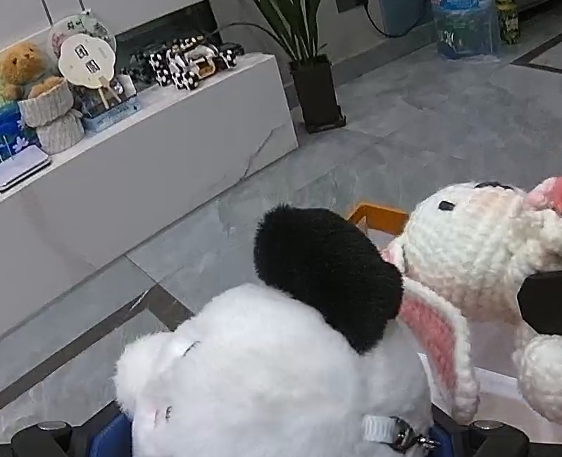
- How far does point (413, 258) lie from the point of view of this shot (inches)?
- Depth: 7.0in.
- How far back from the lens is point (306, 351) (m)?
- About 0.091m.
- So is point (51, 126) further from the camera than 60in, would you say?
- nope
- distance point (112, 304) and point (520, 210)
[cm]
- Close to 113.8cm.
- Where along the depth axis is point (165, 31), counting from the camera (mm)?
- Depth: 1489mm.
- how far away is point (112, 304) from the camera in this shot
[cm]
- Estimated at 117.3cm.
